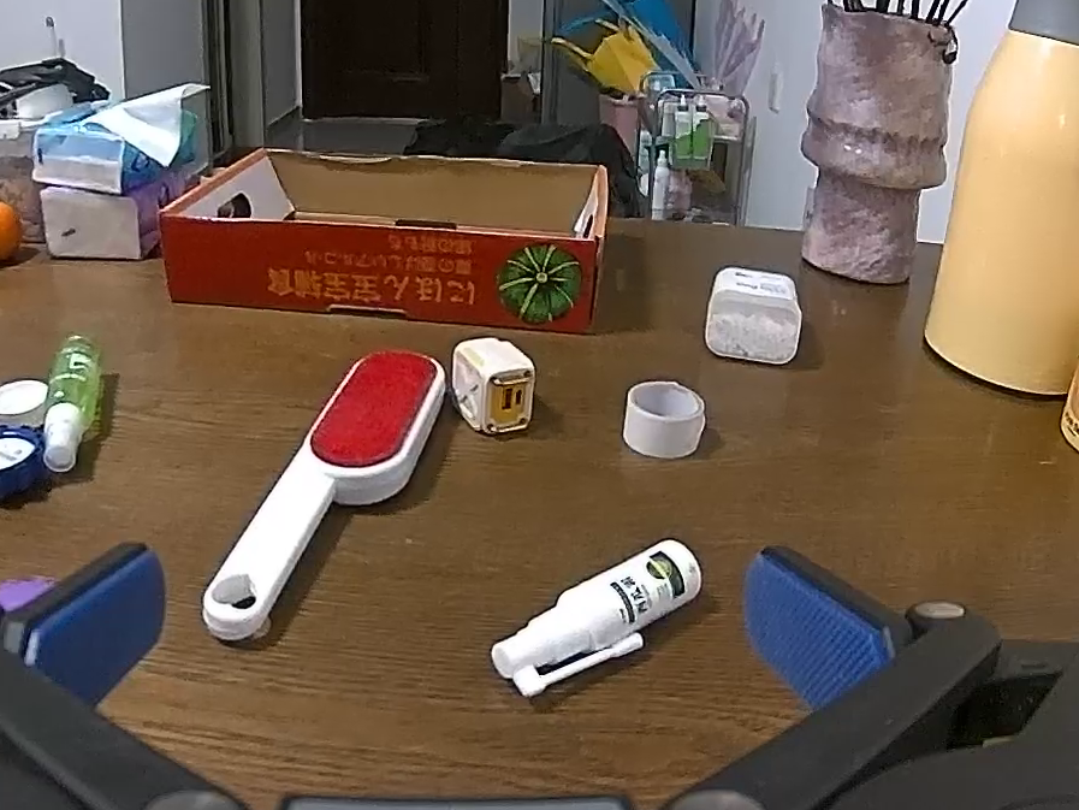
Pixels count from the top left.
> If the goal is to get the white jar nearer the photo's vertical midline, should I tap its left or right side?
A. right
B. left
A.
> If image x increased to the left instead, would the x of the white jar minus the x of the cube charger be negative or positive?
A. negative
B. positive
A.
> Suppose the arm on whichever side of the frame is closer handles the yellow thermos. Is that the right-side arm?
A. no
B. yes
B.
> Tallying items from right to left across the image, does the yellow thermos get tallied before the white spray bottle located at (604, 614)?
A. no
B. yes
B.
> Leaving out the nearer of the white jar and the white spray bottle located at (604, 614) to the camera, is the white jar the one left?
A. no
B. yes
B.
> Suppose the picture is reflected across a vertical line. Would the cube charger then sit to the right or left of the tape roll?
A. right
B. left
A.
